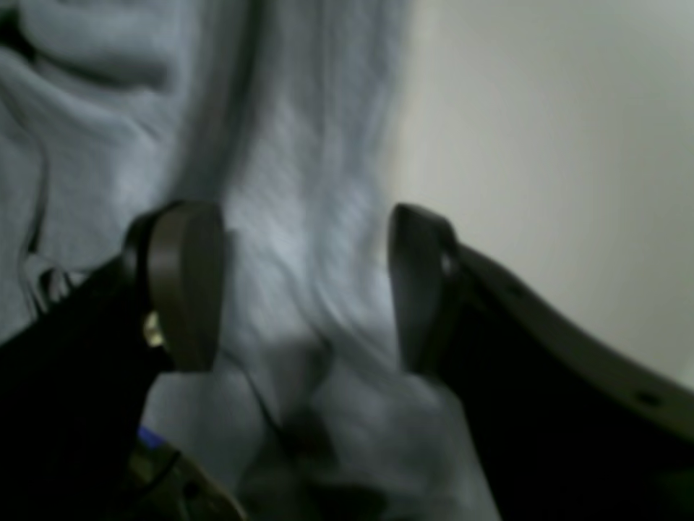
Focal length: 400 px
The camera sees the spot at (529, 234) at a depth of 89mm.
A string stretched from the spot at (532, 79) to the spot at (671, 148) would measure 27mm.
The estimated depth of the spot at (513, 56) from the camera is 84mm.
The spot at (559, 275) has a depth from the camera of 89mm.
